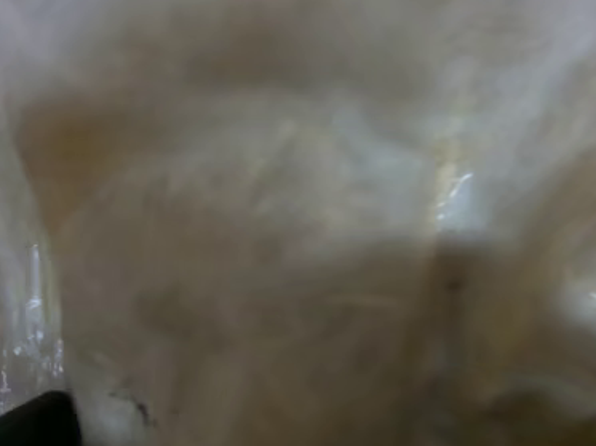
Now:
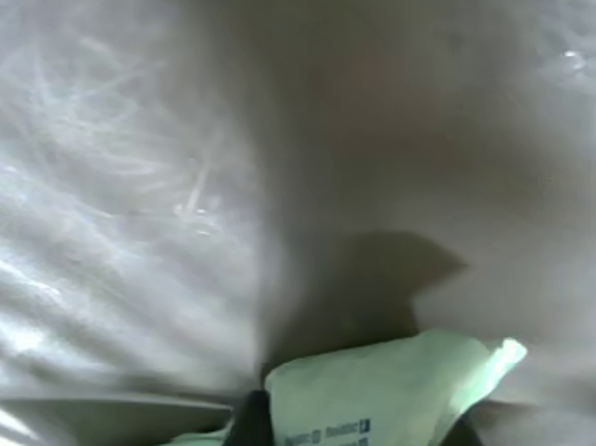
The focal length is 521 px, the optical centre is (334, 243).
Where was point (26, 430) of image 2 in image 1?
out of view
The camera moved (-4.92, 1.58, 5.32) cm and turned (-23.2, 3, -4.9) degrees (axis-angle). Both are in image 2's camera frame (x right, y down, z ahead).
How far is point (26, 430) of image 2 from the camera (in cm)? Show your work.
In image 1: out of view, so can't triangulate
Estimated depth: about 10.9 cm
